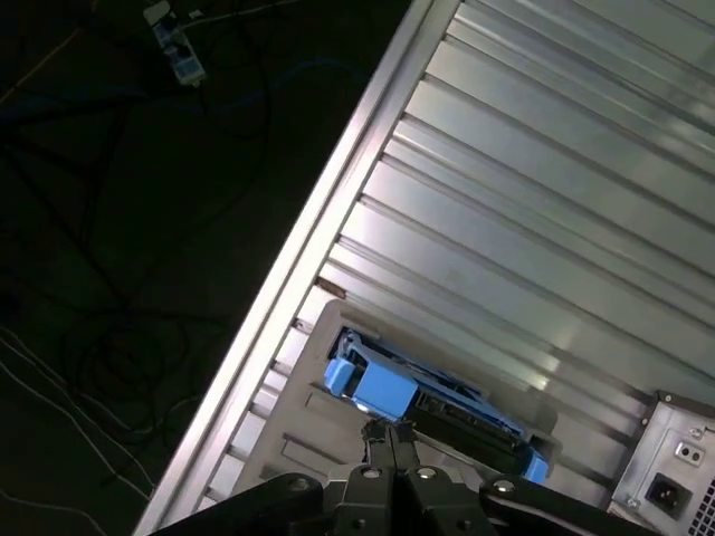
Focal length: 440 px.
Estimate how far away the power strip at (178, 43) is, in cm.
117.3
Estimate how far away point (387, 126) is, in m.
0.38
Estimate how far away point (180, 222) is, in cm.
119.1
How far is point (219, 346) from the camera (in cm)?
119.0
